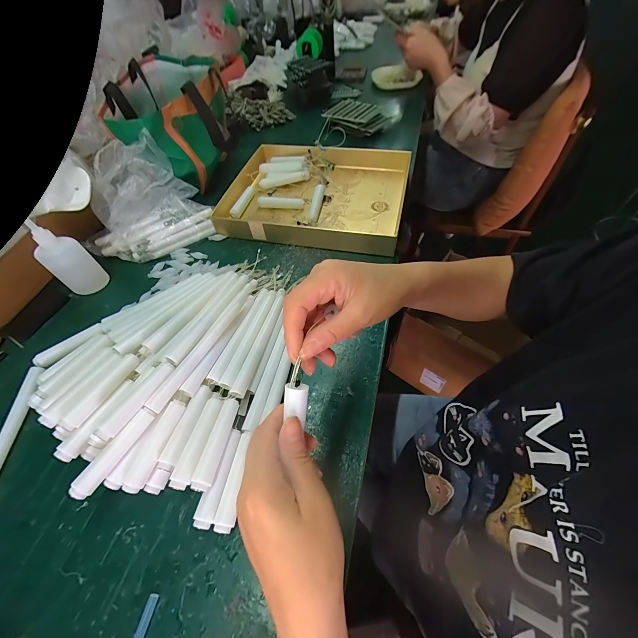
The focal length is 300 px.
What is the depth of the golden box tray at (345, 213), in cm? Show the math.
Opposite edges: (213, 208), (399, 229)
Actual size ≈ 34.5 cm
Size in the image = √((399 - 213)² + (229 - 208)²) = 187 px
Distance = focal length × actual size / size in the image = 300 × 34.5 / 187 = 55.3 cm
